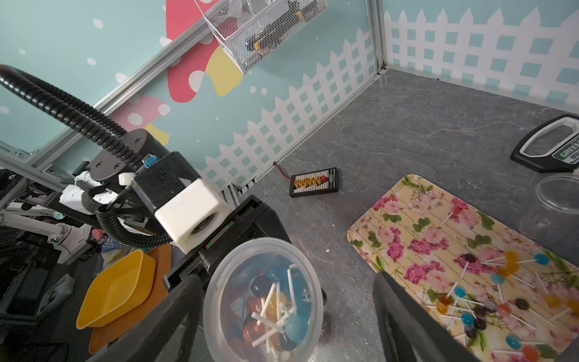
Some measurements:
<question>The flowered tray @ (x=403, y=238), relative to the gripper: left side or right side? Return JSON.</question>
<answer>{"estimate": "right"}</answer>
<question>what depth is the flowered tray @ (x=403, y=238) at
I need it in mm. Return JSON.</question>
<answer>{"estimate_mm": 420}</answer>
